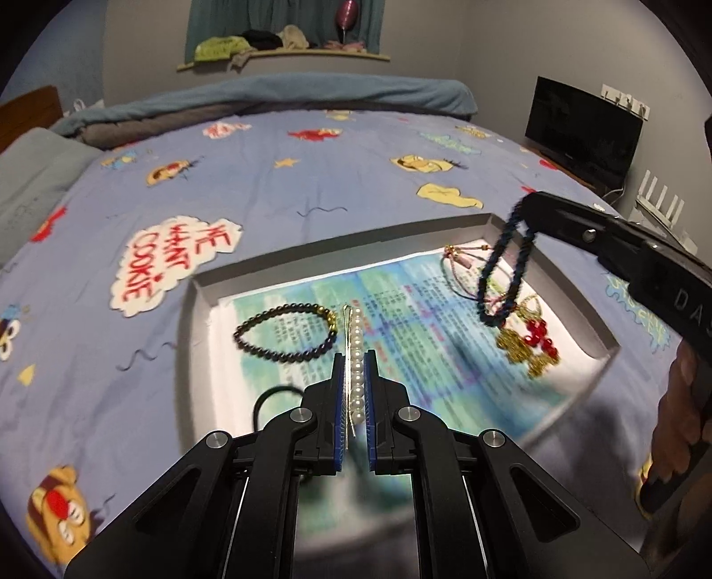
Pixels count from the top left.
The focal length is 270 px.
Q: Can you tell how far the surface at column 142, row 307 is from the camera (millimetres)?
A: 188 millimeters
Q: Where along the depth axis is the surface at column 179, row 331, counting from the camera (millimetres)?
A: 146 millimeters
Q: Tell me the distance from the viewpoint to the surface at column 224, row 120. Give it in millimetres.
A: 688 millimeters
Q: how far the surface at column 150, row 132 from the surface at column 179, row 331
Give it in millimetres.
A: 948 millimeters
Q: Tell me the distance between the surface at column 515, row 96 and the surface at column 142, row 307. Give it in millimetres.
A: 2150 millimeters
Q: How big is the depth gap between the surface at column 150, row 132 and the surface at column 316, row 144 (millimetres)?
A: 110 millimeters
